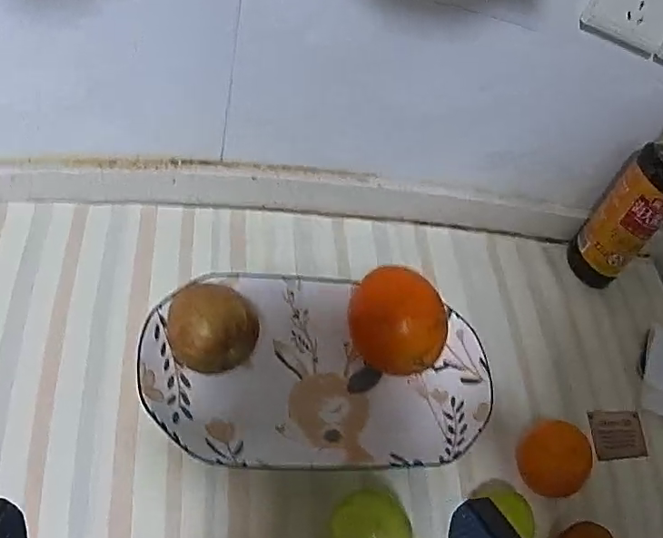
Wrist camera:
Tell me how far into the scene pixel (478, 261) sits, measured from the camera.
~54.9 centimetres
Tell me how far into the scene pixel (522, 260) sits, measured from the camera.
~56.9 centimetres
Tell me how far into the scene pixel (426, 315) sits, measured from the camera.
~39.4 centimetres
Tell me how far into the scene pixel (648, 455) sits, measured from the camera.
~46.6 centimetres
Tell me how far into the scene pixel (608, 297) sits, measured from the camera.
~57.8 centimetres
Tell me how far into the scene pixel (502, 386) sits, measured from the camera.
~46.7 centimetres
